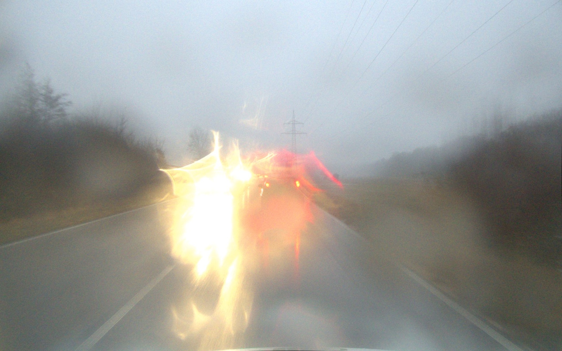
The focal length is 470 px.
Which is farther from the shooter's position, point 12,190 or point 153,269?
point 12,190

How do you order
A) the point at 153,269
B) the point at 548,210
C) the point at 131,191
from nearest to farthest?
the point at 153,269 → the point at 548,210 → the point at 131,191

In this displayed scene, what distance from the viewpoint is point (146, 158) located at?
1506 inches

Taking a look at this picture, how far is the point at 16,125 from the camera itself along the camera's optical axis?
19938mm

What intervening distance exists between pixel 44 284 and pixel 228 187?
29858 millimetres

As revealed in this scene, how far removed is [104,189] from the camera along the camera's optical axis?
90.1 feet

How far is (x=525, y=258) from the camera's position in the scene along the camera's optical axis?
9939 mm

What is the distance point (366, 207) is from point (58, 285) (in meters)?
12.5

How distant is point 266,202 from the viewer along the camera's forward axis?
56.0 ft

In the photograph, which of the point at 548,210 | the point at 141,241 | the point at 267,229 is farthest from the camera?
the point at 267,229

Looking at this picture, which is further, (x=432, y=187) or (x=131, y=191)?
(x=131, y=191)

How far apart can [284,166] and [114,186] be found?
1701cm

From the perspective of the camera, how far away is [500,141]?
11.1m

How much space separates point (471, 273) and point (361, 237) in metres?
4.65

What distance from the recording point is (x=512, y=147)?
9.71 meters

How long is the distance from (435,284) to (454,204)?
24.9ft

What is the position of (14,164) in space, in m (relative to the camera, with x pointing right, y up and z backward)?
(-10.84, 0.31, -18.90)

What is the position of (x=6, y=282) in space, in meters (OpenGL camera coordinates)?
(-3.93, -1.47, -6.67)

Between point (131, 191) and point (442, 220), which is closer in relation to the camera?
point (442, 220)

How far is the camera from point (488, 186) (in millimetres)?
11204

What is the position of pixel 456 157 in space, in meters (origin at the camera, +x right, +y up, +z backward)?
(5.16, 0.44, -14.24)

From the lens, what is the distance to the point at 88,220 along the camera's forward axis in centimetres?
1514

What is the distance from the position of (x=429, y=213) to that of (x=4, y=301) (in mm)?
11974
